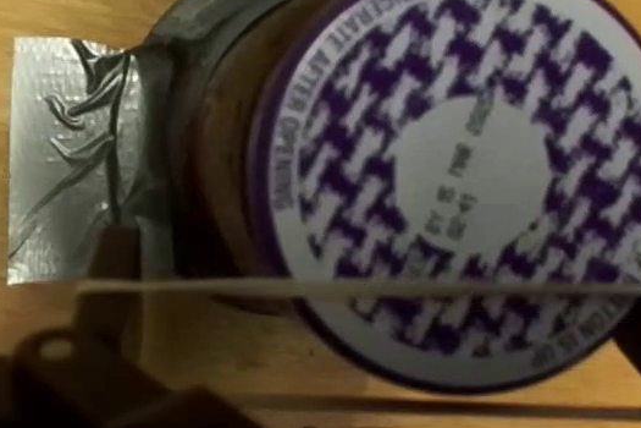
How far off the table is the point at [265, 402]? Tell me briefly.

Its height is 0.0 cm.

